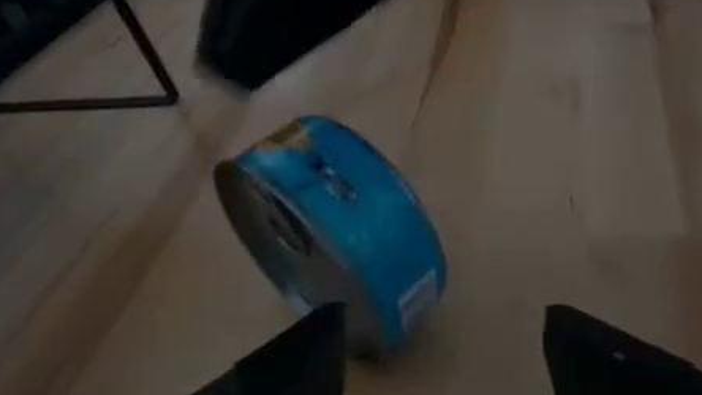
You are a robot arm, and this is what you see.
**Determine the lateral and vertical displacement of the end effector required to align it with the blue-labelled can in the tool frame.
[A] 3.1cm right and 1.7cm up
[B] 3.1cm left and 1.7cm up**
[B]

